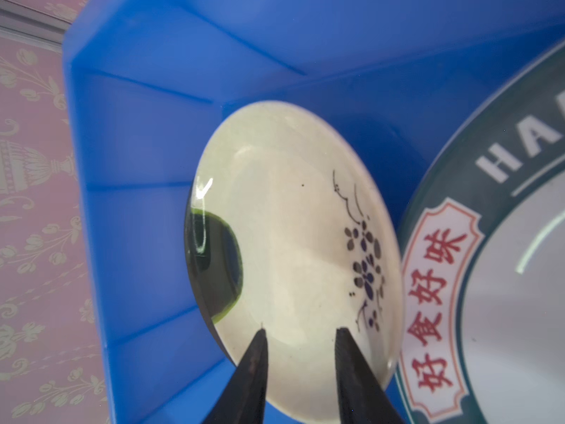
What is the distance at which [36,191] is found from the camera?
1.473 ft

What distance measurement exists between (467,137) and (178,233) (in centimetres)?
18.6

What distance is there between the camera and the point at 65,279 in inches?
19.52

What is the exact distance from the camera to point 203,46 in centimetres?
10.6

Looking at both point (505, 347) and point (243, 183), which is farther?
point (243, 183)

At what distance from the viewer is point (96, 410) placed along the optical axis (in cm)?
57.1

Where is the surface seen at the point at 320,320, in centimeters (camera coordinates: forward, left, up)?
(13.0, -2.1, -5.5)

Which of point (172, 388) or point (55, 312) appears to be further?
point (55, 312)

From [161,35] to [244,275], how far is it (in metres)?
0.128

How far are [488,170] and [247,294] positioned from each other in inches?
5.74

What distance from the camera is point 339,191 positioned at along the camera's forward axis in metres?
0.105

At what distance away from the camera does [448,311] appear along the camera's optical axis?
0.285 ft

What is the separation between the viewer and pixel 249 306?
0.545 ft

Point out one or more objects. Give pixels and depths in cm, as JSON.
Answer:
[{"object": "cream floral plate", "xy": [290, 239], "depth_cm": 13.7}]

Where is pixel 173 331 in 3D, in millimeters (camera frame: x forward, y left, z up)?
(194, 83, -87)

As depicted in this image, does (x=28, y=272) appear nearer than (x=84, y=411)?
Yes

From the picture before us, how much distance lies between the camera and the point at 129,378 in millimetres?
175

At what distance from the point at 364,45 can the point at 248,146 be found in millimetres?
71
